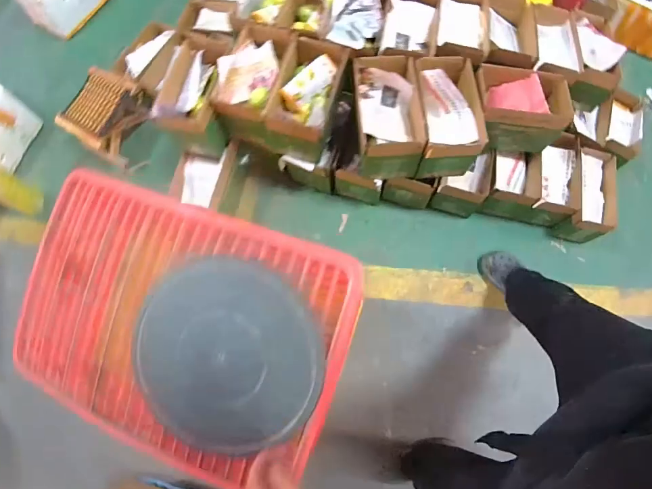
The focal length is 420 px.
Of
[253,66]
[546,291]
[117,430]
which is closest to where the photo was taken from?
[117,430]

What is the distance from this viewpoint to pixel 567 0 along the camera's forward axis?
47.41 inches

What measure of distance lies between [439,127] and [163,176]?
94.9cm

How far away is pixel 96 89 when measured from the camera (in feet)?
3.932

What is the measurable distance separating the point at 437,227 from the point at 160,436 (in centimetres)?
95.9

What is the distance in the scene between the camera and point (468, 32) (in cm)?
95.6

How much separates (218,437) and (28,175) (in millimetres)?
1430

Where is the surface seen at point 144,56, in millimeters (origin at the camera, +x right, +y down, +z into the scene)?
(-631, -627, 1216)

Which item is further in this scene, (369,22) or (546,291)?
(369,22)

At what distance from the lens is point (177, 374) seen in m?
0.559

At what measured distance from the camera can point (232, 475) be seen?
0.546 metres

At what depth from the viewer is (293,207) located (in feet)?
4.165

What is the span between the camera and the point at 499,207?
3.778ft

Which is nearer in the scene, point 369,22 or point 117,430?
point 117,430

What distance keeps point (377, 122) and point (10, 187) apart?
132.3 centimetres

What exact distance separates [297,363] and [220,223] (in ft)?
0.800

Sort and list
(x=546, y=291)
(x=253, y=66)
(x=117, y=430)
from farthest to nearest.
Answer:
1. (x=253, y=66)
2. (x=546, y=291)
3. (x=117, y=430)

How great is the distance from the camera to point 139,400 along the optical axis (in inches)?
22.35

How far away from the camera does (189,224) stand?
62.3 centimetres

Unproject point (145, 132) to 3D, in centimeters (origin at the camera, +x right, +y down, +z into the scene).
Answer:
(-64.5, -38.9, 134.2)

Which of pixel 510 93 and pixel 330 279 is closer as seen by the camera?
pixel 330 279

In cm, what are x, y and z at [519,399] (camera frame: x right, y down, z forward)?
(54.9, 45.5, 105.1)

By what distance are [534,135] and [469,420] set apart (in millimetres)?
818
